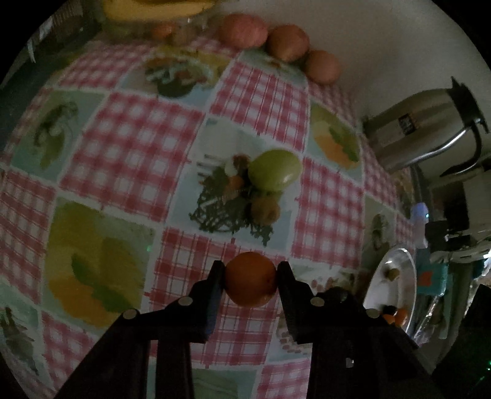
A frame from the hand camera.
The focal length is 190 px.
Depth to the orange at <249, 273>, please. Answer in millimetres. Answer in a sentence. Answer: The orange at <249, 273> has a depth from the camera of 105 millimetres.
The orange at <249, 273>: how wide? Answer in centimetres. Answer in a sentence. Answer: The true width of the orange at <249, 273> is 3.0 centimetres.
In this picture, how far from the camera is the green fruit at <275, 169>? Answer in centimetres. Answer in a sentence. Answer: From the lens, the green fruit at <275, 169> is about 15.8 centimetres away.
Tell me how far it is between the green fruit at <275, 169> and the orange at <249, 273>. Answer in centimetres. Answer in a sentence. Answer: Taking depth into account, the green fruit at <275, 169> and the orange at <249, 273> are 9.3 centimetres apart.
